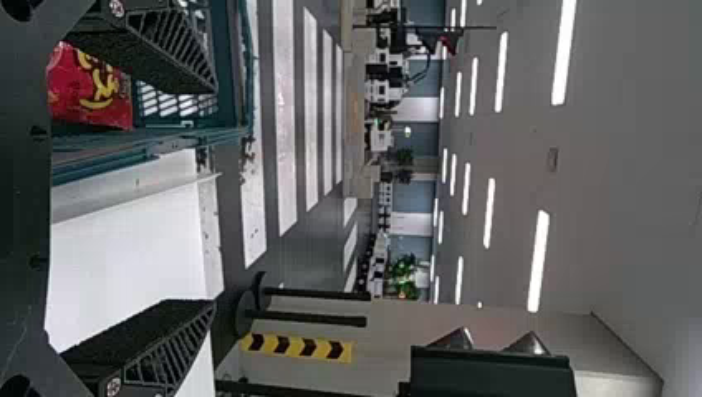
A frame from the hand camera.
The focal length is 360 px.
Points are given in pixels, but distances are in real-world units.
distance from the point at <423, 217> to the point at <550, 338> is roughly 9.88 m
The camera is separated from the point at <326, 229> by 5.32 m.
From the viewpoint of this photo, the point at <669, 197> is 2.15 m away.
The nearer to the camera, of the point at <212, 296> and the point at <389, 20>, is the point at <212, 296>.
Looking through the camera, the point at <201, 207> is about 1.97 m away.
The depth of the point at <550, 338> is 2.56 m.
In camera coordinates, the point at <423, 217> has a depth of 12.38 m.
